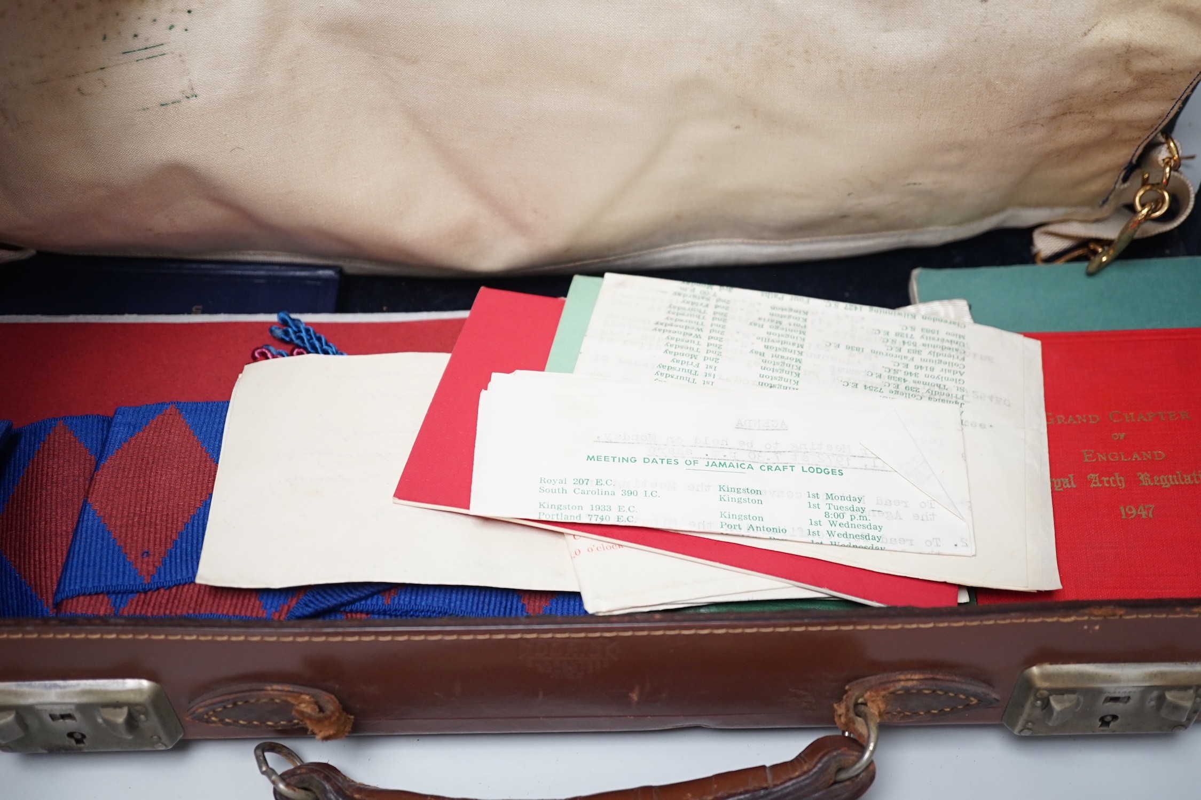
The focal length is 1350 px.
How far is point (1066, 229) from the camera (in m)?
0.468
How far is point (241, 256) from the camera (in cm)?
46.5
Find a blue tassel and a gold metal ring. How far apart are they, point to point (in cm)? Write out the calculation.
Blue tassel: pixel (301, 336), depth ≈ 43.2 cm
Gold metal ring: pixel (867, 747), depth ≈ 35.9 cm
Offset across the image ≈ 20.1 cm
Depth offset = 43.2 - 35.9 = 7.3 cm
Straight-line distance = √(offset across the image² + depth offset²) = √(20.1² + 7.3²) = 21.4 cm
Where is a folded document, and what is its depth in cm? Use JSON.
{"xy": [723, 462], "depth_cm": 38.7}
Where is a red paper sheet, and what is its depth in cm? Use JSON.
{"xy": [526, 347], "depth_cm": 41.8}
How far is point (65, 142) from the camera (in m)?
0.414
